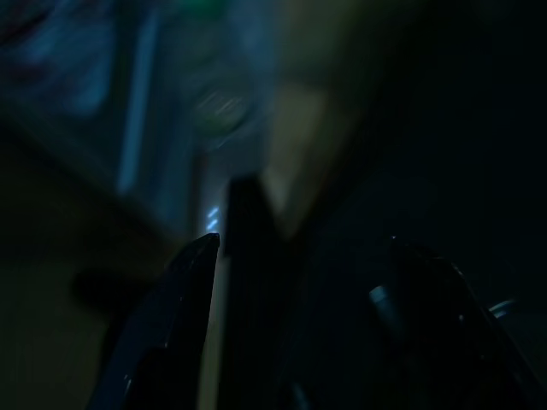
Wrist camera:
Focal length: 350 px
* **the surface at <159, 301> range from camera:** 7.3 cm
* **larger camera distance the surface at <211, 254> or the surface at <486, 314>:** The surface at <211, 254>
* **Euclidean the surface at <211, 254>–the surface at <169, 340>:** 3.2 cm
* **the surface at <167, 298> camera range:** 7.4 cm
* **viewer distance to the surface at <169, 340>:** 6.9 cm
